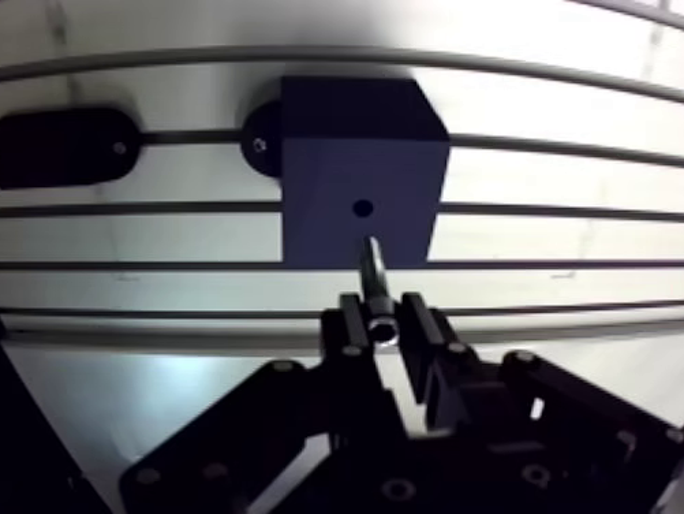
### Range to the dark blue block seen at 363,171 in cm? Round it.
23

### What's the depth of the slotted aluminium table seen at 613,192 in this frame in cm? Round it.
34

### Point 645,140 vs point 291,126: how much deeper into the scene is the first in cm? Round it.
9

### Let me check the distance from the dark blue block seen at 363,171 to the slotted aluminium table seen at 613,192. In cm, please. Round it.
22

